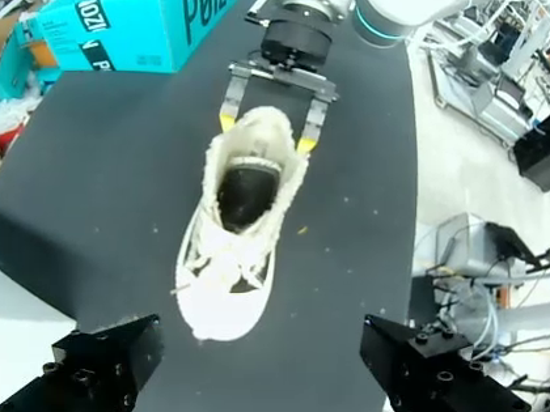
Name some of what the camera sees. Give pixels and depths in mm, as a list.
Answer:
- shoe (235,217): 253 mm
- shoebox (148,15): 285 mm

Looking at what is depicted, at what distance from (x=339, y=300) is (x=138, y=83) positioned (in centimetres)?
43.7

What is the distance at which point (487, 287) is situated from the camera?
31.72 inches

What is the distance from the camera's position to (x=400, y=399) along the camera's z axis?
6.7cm

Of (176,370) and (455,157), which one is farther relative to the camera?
(455,157)

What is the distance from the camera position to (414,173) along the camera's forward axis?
1.257 feet

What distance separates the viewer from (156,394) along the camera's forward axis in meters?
0.229

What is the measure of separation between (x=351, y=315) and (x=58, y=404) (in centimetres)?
30.2

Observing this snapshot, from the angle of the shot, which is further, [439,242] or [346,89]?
[439,242]

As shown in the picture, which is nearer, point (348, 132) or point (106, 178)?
point (106, 178)

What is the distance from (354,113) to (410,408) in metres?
0.415

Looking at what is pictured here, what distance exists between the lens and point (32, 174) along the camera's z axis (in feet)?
0.988

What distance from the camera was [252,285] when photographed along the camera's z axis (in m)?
0.246

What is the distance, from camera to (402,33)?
32.9 cm

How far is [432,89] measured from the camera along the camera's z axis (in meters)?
1.621

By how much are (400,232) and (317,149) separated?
15.7 cm

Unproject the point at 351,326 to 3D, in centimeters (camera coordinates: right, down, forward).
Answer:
(9.0, 13.6, 28.8)

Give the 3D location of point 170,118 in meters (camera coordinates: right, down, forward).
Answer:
(-0.146, -0.127, 0.361)
